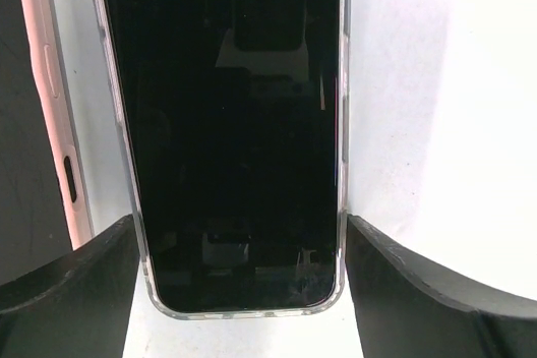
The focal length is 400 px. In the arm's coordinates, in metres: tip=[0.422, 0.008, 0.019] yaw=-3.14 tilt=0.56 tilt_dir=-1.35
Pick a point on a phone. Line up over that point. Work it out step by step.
Phone: at (223, 34)
Where the gripper would land: (245, 216)
Error right in the image ~ -0.004 m
Error up in the image ~ 0.065 m
Image right, in the arm's axes = (cos(yaw), sin(yaw)) = (cos(-3.14), sin(-3.14)) = (-1.000, -0.002)
Image up, in the arm's axes = (-sin(yaw), cos(yaw)) = (0.002, -1.000)
Move = error right * image right + error up * image up = -0.004 * (-1.000, -0.002) + 0.065 * (0.002, -1.000) = (0.004, -0.065) m
Goal = tip + move = (0.422, 0.008) + (0.004, -0.065) = (0.426, -0.057) m
Distance to move = sqrt(0.004**2 + (-0.065)**2) = 0.065 m
Lined up before moving (within 0.02 m)? 0.065 >= 0.02, so no
